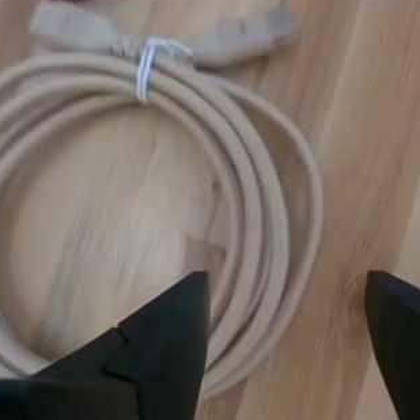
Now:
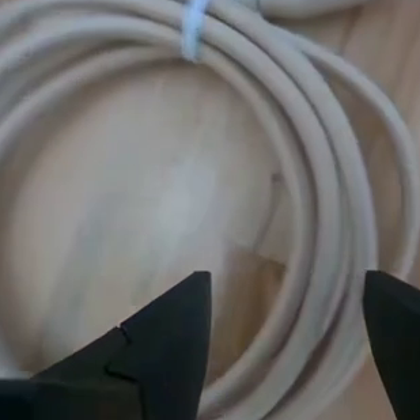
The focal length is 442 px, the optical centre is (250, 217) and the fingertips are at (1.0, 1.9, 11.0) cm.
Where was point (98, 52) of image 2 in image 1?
[74, 101]
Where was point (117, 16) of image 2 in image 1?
[86, 75]
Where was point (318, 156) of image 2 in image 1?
[244, 171]
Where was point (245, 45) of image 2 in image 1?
[184, 90]
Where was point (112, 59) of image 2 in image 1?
[84, 105]
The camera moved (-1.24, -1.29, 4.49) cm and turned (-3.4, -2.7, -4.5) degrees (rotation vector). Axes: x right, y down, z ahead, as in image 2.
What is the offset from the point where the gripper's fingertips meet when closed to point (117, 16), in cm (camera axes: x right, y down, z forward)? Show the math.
Match in image 1: (86, 75)
Lens distortion: small
Without the rotation = (86, 75) rotated by (3.4, 2.7, 4.5) degrees = (119, 36)
Parallax in y = 36 - 16 = 20 px
Pixels from centre = 36 - 217 = -181 px
Depth = (focal length · move down - pixels from centre · move ahead) / parallax = (442 · (-1.29) - (-181) · 4.49) / 20 = (-570.18 - (-812.69)) / 20 = 242.51 / 20 = 12.1 cm
Right of the camera = (x - centre x) · depth / focal length = (117 - 250) · 12.1 / 442 = -3.6 cm
Down from the camera = (y - centre y) · depth / focal length = (16 - 217) · 12.1 / 442 = -5.5 cm
From the fingertips = (right, down, depth) - fingertips = (-3.6, -5.5, 12.1) - (1.0, 1.9, 11.0) = (-4.6, -7.4, 1.1) cm
Is that point where the fingertips would close? no
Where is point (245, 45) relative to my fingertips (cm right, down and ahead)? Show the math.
Match in image 1: (184, 90)
Lens distortion: small
Without the rotation = (184, 90) rotated by (3.4, 2.7, 4.5) degrees = (215, 58)
Parallax in x = 215 - 245 = -30 px
Pixels from centre = 215 - 250 = -35 px
Depth = (focal length · move right - pixels from centre · move ahead) / parallax = (442 · (-1.24) - (-35) · 4.49) / (-30) = (-548.08 - (-157.15)) / (-30) = -390.93 / (-30) = 13.0 cm
Right of the camera = (x - centre x) · depth / focal length = (245 - 250) · 13.0 / 442 = -0.1 cm
Down from the camera = (y - centre y) · depth / focal length = (45 - 217) · 13.0 / 442 = -5.1 cm
From the fingertips = (right, down, depth) - fingertips = (-0.1, -5.1, 13.0) - (1.0, 1.9, 11.0) = (-1.1, -7.0, 2.0) cm
Is that point where the fingertips would close? no
